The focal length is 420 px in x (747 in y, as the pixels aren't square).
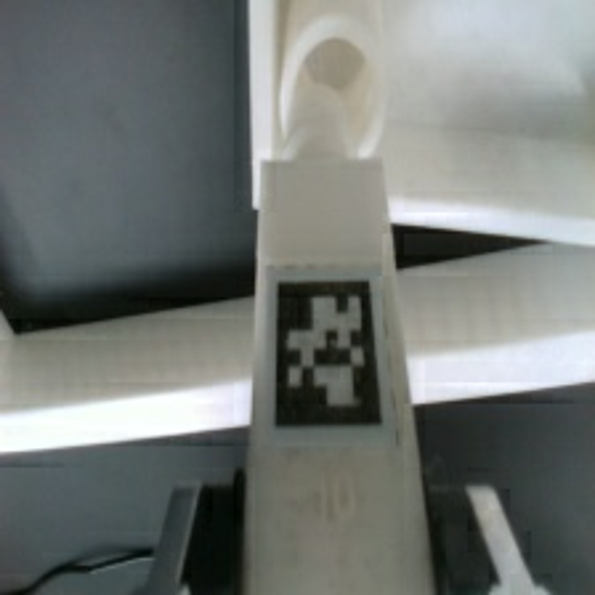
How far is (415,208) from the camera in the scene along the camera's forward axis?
14.5 centimetres

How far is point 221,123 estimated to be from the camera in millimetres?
170

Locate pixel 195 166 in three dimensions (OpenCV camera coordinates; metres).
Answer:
(-0.045, -0.030, 0.179)

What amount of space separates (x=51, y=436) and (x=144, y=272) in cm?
6.9

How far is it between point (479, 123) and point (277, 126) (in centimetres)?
8.2

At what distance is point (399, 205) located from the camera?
5.70 inches

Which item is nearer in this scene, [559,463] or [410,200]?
[410,200]

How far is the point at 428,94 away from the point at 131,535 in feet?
0.97

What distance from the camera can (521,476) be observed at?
273mm

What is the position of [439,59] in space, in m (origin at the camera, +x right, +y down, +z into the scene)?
(0.050, -0.047, 0.152)

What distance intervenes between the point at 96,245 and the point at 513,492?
26.8 centimetres

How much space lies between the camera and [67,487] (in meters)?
0.30

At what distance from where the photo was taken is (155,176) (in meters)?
0.18

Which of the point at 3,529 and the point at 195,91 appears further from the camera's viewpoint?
the point at 3,529

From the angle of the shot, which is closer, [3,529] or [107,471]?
[107,471]

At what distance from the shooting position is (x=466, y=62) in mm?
152

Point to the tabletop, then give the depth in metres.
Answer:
(160, 399), 0.198 metres

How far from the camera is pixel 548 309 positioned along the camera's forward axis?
176 mm
